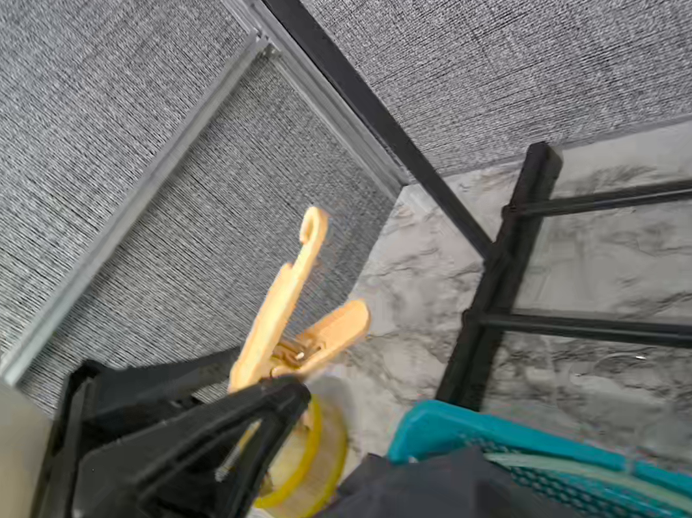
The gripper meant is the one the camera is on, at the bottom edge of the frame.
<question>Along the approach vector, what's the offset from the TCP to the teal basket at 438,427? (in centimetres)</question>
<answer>23.1 centimetres.</answer>
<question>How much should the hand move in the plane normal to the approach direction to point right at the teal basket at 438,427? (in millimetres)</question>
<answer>Right: 116 millimetres; down: 214 millimetres.</answer>
